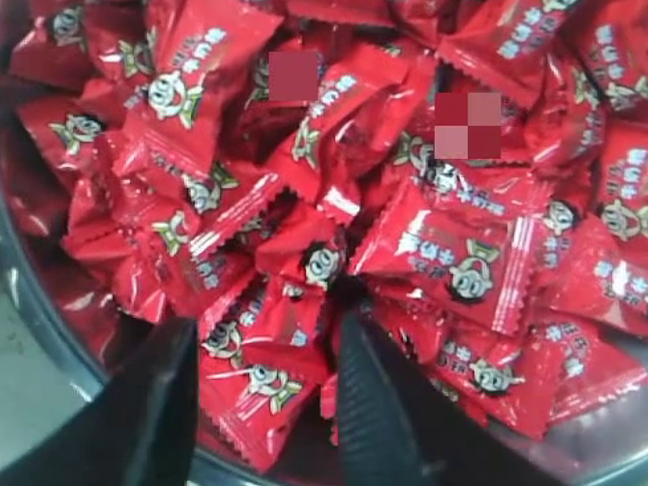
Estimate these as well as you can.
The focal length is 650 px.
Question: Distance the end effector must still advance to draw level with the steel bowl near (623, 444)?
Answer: About 3.7 cm along the axis.

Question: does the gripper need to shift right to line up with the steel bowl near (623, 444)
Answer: Yes.

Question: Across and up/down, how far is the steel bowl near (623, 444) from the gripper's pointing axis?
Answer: The gripper should go 9.4 cm to the right and 5.3 cm down.

